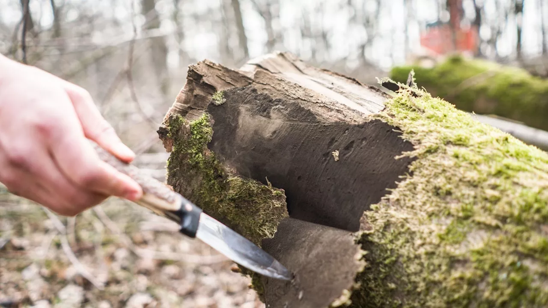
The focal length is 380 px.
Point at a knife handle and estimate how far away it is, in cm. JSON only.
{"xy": [157, 195], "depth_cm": 30.1}
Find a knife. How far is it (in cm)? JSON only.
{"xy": [198, 220], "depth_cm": 31.3}
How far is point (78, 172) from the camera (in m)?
0.274
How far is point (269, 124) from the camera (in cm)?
39.9
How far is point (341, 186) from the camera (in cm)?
35.5
